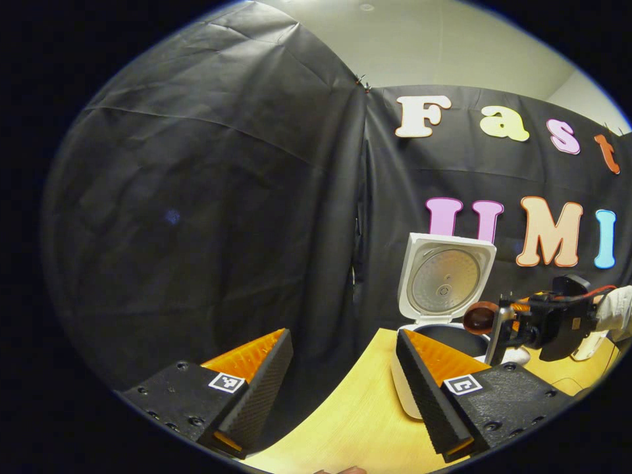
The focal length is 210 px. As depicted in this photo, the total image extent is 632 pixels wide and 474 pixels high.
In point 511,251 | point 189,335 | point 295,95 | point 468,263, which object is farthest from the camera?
point 511,251

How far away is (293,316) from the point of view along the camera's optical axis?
1.936ft

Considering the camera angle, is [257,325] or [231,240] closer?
[231,240]

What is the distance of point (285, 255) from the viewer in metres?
0.54

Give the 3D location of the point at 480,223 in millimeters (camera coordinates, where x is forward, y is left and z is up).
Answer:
(625, -625, 63)

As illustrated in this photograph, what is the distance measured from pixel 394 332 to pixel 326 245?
471 mm

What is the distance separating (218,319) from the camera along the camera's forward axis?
0.36 metres

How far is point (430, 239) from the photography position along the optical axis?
0.40 m

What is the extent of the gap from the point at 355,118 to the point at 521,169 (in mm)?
768

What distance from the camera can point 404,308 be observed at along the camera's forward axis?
460 millimetres

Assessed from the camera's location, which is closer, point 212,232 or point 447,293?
point 212,232

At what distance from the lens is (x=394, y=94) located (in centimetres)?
81.7

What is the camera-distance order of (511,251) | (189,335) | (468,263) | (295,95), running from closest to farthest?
1. (189,335)
2. (468,263)
3. (295,95)
4. (511,251)

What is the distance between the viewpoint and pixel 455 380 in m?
0.05

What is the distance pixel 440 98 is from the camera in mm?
675

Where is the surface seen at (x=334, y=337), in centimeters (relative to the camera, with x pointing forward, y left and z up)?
(78.2, -6.2, -47.2)

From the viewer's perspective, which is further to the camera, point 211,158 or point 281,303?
point 281,303

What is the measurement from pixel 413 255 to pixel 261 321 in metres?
0.40

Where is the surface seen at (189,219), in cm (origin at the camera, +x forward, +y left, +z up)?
(30.7, 21.4, 3.3)

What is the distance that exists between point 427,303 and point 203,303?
1.671ft

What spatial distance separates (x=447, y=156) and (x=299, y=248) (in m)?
0.73

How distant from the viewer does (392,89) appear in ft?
2.69

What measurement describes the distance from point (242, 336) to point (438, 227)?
0.80m
